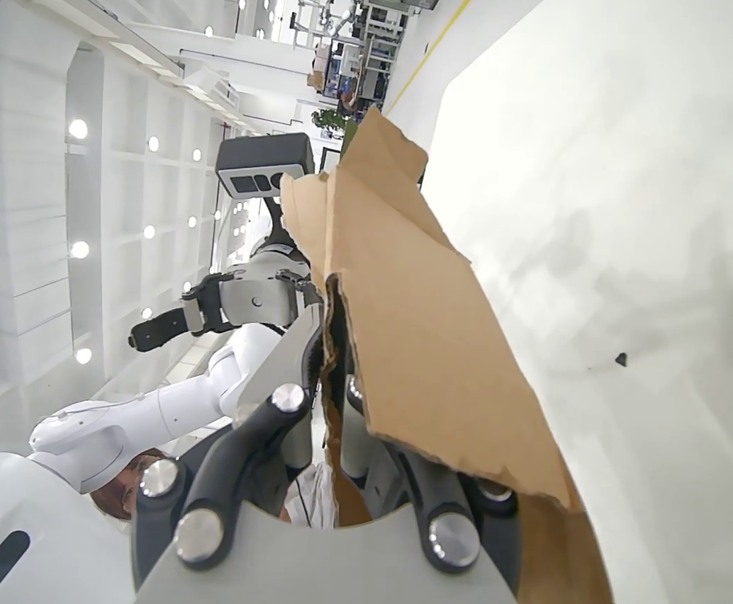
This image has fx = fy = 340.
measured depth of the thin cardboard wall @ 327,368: 0.4ft
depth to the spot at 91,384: 13.8ft
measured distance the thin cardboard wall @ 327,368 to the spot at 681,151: 0.7ft
